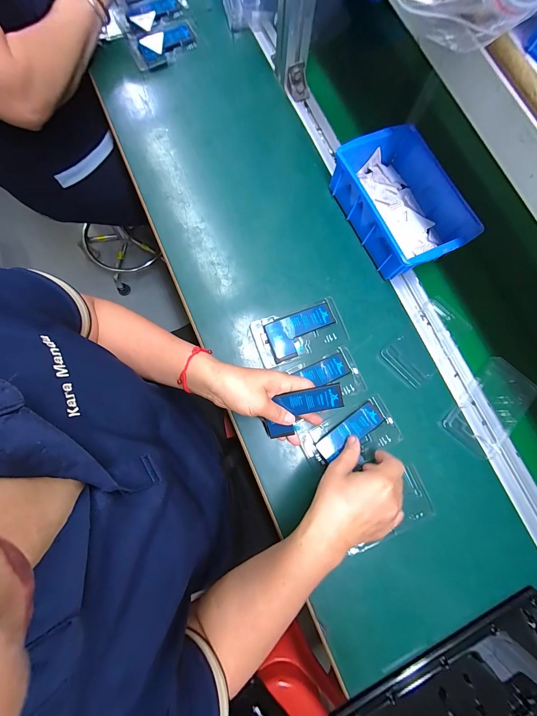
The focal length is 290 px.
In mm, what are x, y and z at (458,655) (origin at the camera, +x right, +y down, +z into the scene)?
(222, 349, 345)

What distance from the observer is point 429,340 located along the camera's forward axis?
427 mm

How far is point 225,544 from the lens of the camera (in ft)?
1.379

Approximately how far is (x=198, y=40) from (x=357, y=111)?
357mm

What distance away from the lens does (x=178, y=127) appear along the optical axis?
19.00 inches

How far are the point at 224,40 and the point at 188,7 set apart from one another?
8.5 centimetres

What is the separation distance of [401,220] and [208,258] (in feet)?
0.974

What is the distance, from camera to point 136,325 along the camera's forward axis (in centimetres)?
37.0

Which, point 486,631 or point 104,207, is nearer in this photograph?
point 486,631

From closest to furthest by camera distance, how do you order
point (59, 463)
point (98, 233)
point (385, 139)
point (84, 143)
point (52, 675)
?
point (52, 675), point (59, 463), point (385, 139), point (84, 143), point (98, 233)

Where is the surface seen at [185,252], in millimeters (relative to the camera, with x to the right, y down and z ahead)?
(-128, -162, 441)

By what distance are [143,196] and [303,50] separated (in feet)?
1.096

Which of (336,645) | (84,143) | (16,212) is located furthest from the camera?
(16,212)

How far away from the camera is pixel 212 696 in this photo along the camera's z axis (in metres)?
0.255

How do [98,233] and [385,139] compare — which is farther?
[98,233]

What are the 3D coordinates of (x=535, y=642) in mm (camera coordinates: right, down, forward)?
(318, 340, 353)

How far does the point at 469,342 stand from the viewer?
0.422m

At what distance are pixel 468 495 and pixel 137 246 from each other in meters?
1.226

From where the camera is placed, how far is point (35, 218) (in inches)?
68.16

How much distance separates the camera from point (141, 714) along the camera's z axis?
0.580ft

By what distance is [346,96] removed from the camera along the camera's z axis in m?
0.617

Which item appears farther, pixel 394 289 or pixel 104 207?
pixel 104 207

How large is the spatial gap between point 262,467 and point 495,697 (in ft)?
1.202
